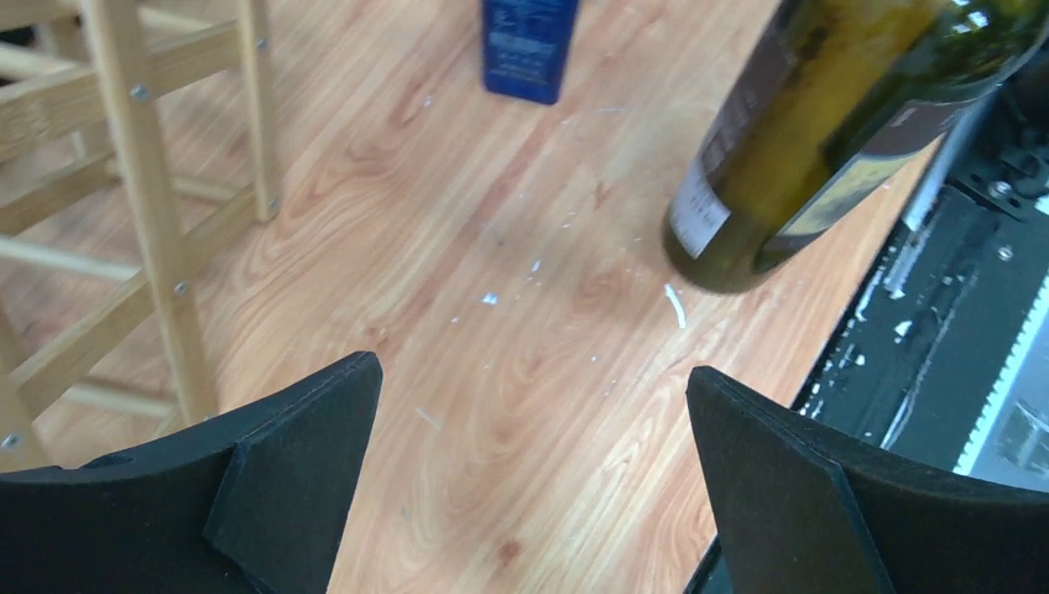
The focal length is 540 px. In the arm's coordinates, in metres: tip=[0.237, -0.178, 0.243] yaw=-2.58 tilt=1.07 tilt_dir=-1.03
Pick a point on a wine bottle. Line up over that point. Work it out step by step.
Wine bottle: pixel (869, 71)
Going straight down, the gripper lands at: (518, 393)
Offset right in the picture: about 0.104 m
Offset up in the picture: about 0.096 m
Picture right, in the arm's axes = (cos(yaw), sin(yaw)) = (cos(-2.58), sin(-2.58)) = (-0.846, -0.533)
Picture up, in the arm's axes = (-sin(yaw), cos(yaw)) = (0.533, -0.846)
Move = offset right * picture right + offset up * picture up = 0.104 * (-0.846, -0.533) + 0.096 * (0.533, -0.846) = (-0.037, -0.137) m
Goal = tip + move = (0.237, -0.178) + (-0.037, -0.137) = (0.200, -0.315) m
Distance to move = sqrt((-0.037)^2 + (-0.137)^2) = 0.142 m
Lined up before moving (within 0.02 m)? 0.142 >= 0.02, so no
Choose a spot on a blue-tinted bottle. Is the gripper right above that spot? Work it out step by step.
Blue-tinted bottle: pixel (530, 25)
Going straight down, the gripper lands at: (518, 393)
Offset right in the picture: about -0.001 m
Offset up in the picture: about 0.219 m
Picture right, in the arm's axes = (cos(yaw), sin(yaw)) = (cos(-2.58), sin(-2.58)) = (-0.846, -0.533)
Picture up, in the arm's axes = (-sin(yaw), cos(yaw)) = (0.533, -0.846)
Move = offset right * picture right + offset up * picture up = -0.001 * (-0.846, -0.533) + 0.219 * (0.533, -0.846) = (0.118, -0.185) m
Goal = tip + move = (0.237, -0.178) + (0.118, -0.185) = (0.355, -0.363) m
Distance to move = sqrt(0.118^2 + (-0.185)^2) = 0.219 m
Lined up (within 0.02 m)? 0.219 >= 0.02, so no
